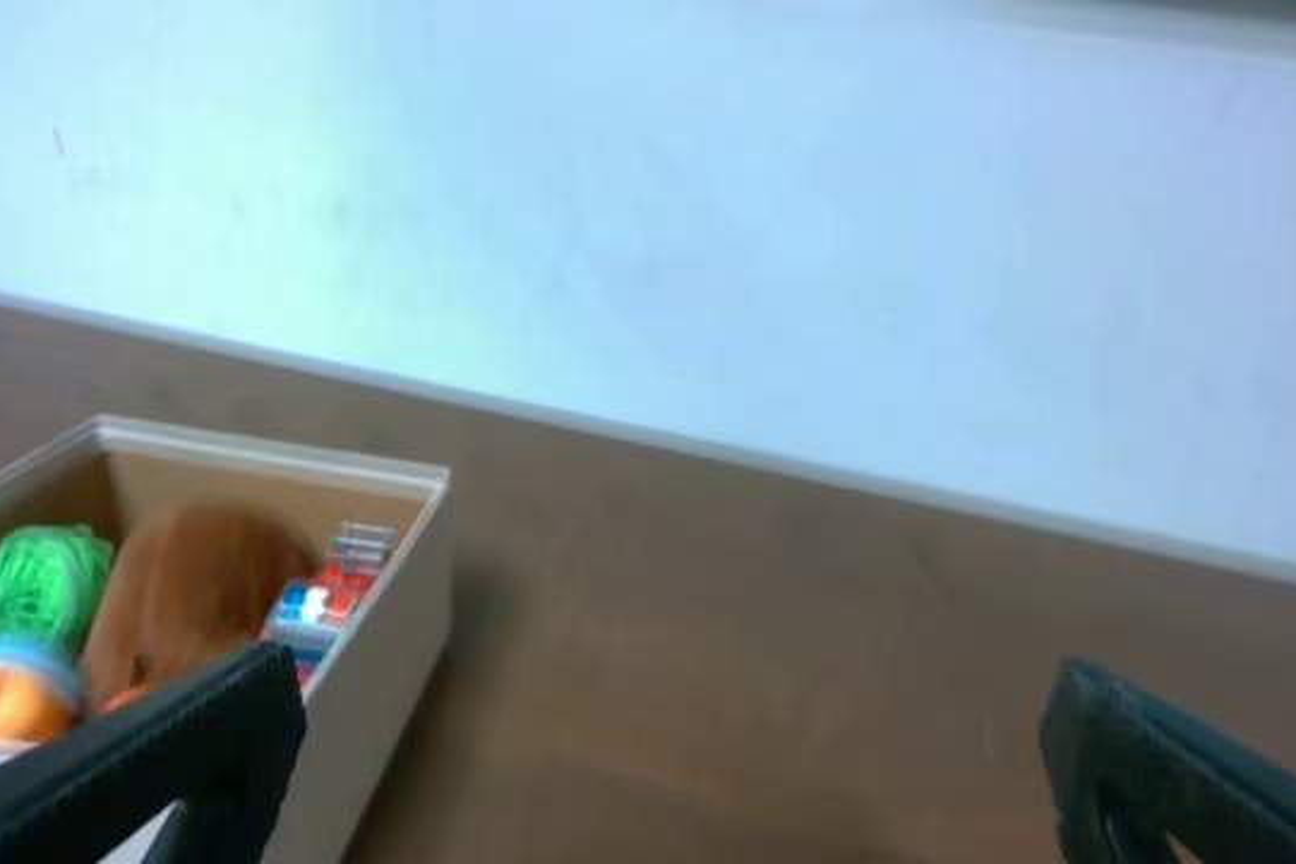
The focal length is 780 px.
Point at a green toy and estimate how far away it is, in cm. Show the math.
Position in the image: (51, 562)
Opposite edges: (33, 637), (56, 526)
Size in the image = √((56 - 33)² + (637 - 526)²) = 113 px
True size ≈ 4.5 cm
Distance from the camera = focal length × true size / size in the image = 780 × 4.5 / 113 = 31.1 cm
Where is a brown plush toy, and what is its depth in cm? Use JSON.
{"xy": [212, 560], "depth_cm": 33.2}
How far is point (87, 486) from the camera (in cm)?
36.8
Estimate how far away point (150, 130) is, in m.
0.646
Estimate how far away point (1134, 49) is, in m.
0.482
